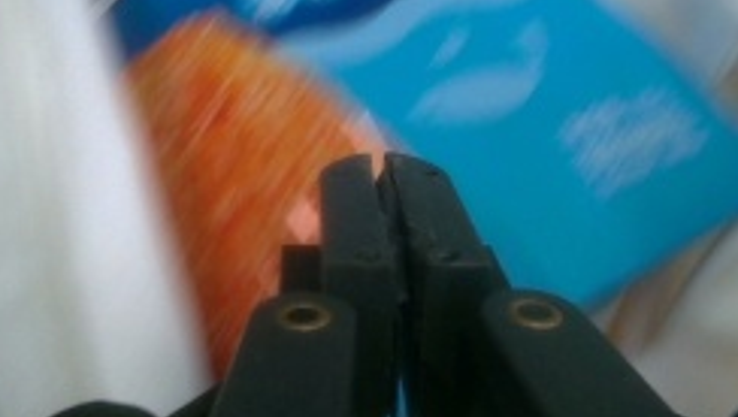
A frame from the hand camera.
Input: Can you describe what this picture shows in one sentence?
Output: A black two-fingered gripper points towards a blurry blue and orange package with white markings, with pale white areas on either side.
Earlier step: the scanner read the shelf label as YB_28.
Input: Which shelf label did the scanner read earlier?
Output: The scanner read the shelf label as YB_28.
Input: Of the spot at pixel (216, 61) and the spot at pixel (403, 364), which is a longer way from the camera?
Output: spot at pixel (216, 61)
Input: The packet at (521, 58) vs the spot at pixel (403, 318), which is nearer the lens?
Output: spot at pixel (403, 318)
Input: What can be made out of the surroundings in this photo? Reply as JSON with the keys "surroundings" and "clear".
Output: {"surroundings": "blurry pale white areas, with a brownish patch at the lower right", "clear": false}
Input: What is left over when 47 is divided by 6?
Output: A remainder of 5
